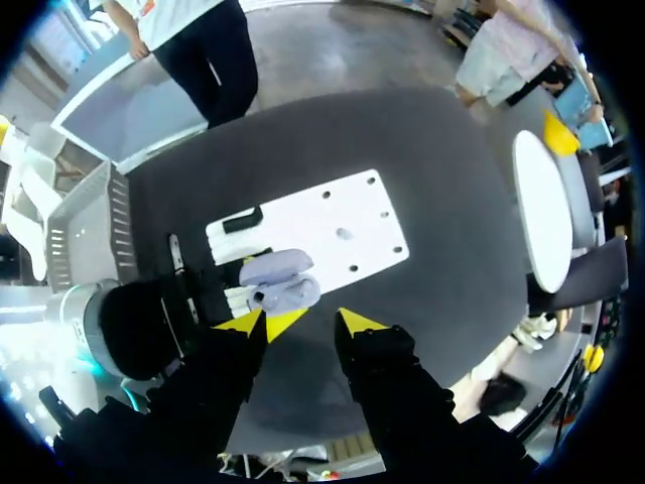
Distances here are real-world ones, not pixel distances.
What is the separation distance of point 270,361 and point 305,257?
0.257m

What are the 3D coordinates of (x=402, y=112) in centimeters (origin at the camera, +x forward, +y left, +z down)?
(36.1, -19.3, -25.6)

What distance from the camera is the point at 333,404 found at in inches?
11.35

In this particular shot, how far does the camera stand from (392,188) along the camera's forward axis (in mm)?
340

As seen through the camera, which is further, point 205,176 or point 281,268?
point 205,176

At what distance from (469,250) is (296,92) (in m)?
1.295

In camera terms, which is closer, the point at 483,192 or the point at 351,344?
the point at 351,344

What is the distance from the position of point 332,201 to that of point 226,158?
0.640ft

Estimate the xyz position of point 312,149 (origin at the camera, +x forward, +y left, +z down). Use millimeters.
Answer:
(341, -5, -145)

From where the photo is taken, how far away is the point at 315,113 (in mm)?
351

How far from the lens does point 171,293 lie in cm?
13.7

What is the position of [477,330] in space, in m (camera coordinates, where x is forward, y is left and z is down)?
(0.313, -0.352, 0.200)

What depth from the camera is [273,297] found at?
0.135 metres

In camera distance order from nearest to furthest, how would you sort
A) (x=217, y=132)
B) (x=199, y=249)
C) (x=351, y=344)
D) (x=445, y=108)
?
(x=351, y=344) → (x=199, y=249) → (x=217, y=132) → (x=445, y=108)

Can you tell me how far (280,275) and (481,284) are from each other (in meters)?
0.424

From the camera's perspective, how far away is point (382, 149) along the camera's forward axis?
0.348 meters

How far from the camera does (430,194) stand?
343mm

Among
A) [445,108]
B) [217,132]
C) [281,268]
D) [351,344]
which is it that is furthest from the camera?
[445,108]

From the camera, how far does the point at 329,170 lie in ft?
1.108

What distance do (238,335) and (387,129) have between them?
407mm

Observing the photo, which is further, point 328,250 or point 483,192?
point 483,192

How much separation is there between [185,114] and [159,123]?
227mm

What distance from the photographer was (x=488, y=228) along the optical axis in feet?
1.116
